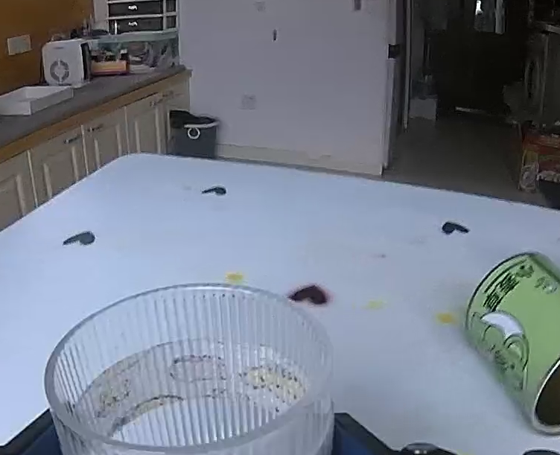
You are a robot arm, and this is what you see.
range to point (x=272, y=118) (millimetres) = 2953
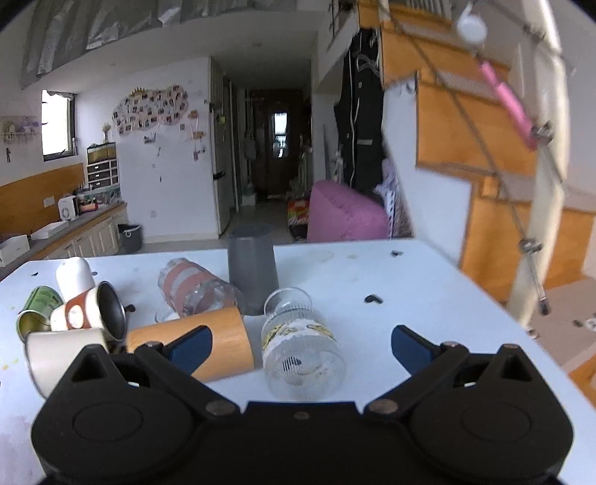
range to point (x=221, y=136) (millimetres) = 2813
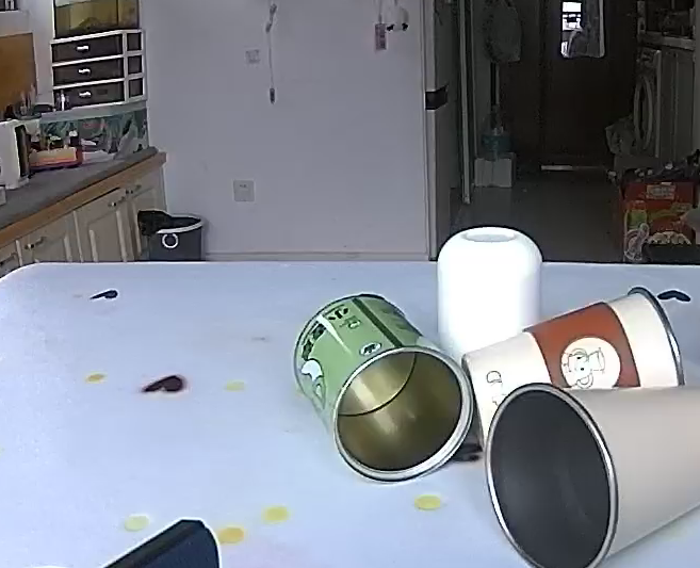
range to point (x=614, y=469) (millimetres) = 279
